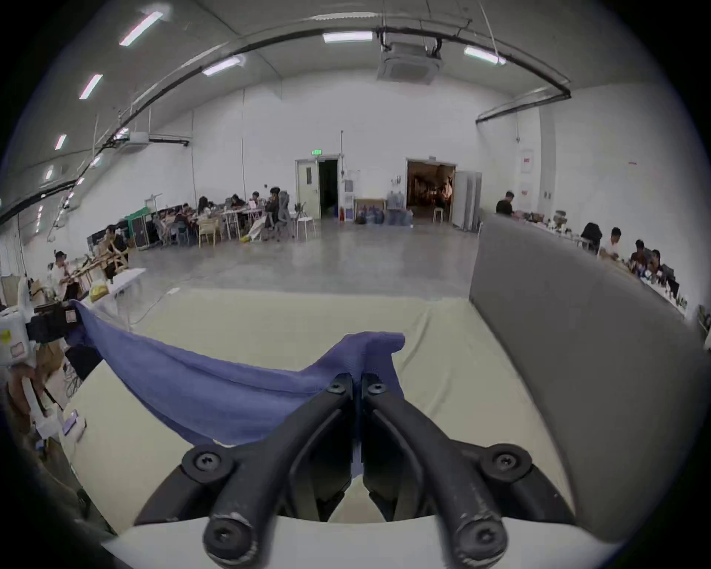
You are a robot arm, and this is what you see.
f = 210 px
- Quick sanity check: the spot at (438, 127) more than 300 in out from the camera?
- no
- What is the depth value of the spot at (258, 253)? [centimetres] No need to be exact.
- 368 cm
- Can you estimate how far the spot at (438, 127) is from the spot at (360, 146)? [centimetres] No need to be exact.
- 255 cm
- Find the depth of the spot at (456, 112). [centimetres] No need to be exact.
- 465 cm
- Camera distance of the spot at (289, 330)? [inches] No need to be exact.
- 34 in
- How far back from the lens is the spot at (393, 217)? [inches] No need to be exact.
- 227 in
